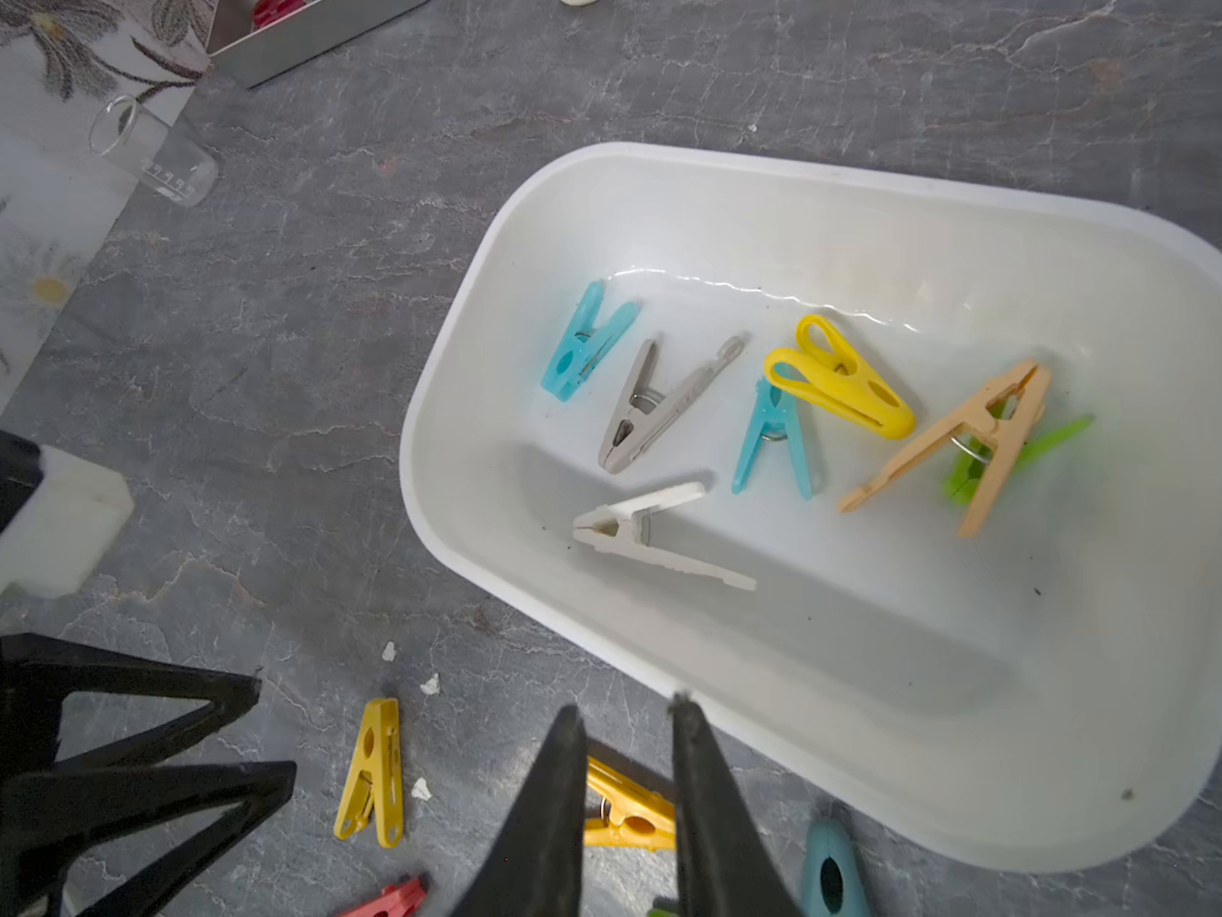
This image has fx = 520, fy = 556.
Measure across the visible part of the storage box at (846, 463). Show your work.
Real size ~ 16.3 cm
Edge pixels: (768, 758), (922, 178)
Apparent size = sqrt((922 - 768)**2 + (758 - 178)**2) = 600 px
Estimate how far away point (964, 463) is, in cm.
18.6
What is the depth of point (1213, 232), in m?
0.184
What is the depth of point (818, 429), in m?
0.210
